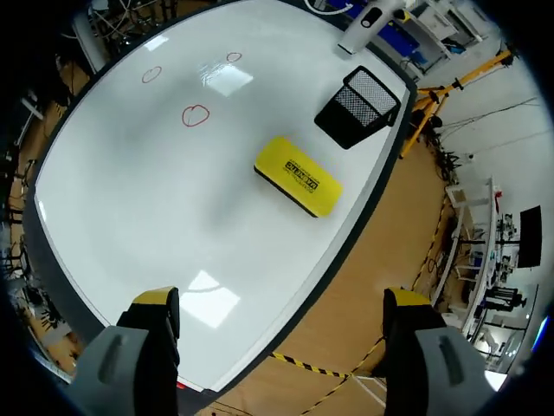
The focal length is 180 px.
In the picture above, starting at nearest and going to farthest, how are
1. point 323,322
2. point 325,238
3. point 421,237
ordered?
point 325,238, point 323,322, point 421,237

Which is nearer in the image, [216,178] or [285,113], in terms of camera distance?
[216,178]

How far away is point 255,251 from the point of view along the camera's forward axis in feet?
0.709

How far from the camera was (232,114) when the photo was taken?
8.73 inches

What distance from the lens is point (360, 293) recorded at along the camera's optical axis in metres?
1.141

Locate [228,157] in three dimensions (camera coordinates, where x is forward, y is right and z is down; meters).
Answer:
(0.217, -0.066, -0.069)

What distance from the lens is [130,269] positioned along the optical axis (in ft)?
0.559

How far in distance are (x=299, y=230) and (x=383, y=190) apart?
0.578ft

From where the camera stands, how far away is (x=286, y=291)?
22.1 centimetres

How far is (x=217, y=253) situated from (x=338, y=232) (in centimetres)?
16.3

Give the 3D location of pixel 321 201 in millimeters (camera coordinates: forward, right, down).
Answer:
(214, 48, -13)

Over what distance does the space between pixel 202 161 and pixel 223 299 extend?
0.174m

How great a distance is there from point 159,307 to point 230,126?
225 mm

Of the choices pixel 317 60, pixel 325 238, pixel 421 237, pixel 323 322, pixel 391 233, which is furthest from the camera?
pixel 421 237

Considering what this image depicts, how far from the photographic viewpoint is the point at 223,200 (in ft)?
0.693

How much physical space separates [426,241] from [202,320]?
1.968 m

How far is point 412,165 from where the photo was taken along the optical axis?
1.390 meters

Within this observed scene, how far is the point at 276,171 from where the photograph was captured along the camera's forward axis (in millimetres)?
204

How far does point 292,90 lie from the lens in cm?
24.9

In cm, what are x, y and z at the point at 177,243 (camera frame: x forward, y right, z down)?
(19.3, -12.5, 3.7)

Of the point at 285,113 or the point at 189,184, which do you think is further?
the point at 285,113

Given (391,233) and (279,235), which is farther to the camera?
(391,233)

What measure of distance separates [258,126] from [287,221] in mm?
135
